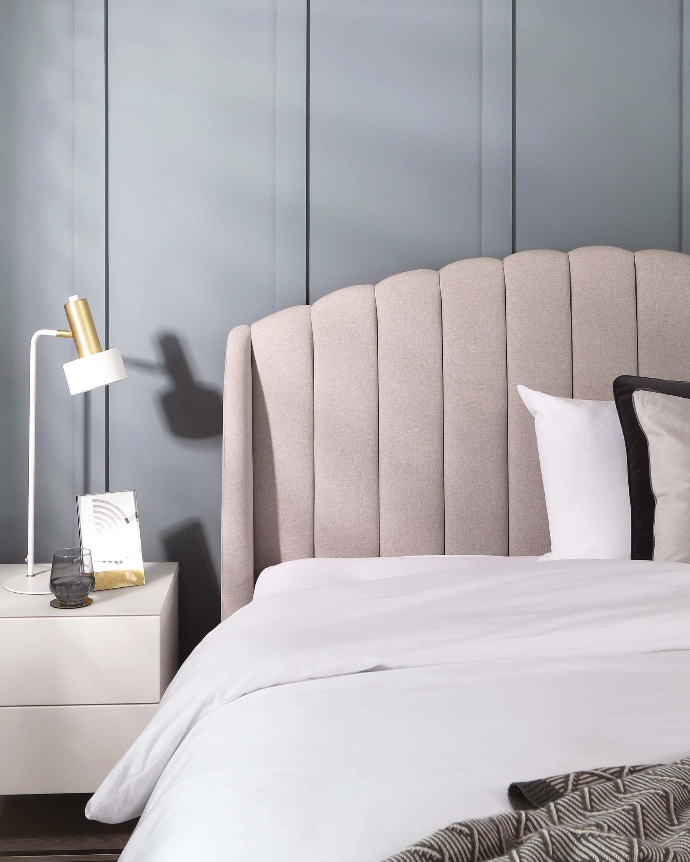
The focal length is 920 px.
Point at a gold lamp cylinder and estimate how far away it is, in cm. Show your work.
Location: (82, 326)
Opposite edges: (73, 297), (91, 355)
Size in the image = sqrt((91 - 73)**2 + (355 - 297)**2) = 61 px
Actual size ~ 11.3 cm
Distance from the camera = focal length * actual size / size in the image = 920 * 11.3 / 61 = 170.4 cm
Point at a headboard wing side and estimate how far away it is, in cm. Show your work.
Location: (236, 476)
Opposite edges: (229, 615), (239, 326)
Size in the image = sqrt((239 - 229)**2 + (615 - 326)**2) = 289 px
Actual size ~ 54.8 cm
Distance from the camera = focal length * actual size / size in the image = 920 * 54.8 / 289 = 174.4 cm
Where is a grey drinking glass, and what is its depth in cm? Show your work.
Location: (71, 577)
Opposite edges: (69, 607), (74, 547)
Size in the image = sqrt((74 - 69)**2 + (607 - 547)**2) = 60 px
Actual size ~ 10.4 cm
Distance from the camera = focal length * actual size / size in the image = 920 * 10.4 / 60 = 159.5 cm
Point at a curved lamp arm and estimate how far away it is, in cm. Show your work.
Location: (33, 435)
Opposite edges: (27, 576), (40, 329)
Size in the image = sqrt((40 - 27)**2 + (576 - 329)**2) = 247 px
Actual size ~ 46.6 cm
Distance from the camera = focal length * actual size / size in the image = 920 * 46.6 / 247 = 173.6 cm
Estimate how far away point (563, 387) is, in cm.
179.0
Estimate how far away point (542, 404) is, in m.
1.677
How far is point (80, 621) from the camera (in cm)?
157.9
